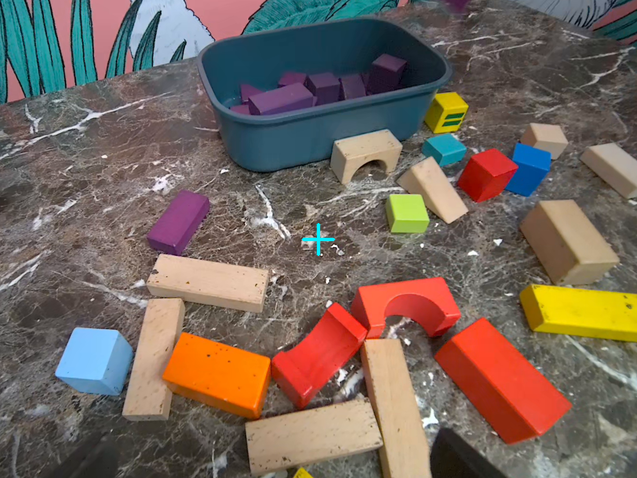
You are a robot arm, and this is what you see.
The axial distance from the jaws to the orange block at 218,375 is 7.8 centimetres.
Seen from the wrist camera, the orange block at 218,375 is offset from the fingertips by 3.1 centimetres to the left.
